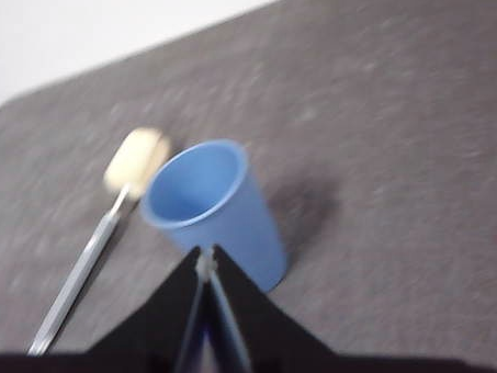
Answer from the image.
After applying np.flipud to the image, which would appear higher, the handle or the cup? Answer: the handle
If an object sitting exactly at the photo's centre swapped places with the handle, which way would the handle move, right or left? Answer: right
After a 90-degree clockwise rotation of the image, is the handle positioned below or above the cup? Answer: above
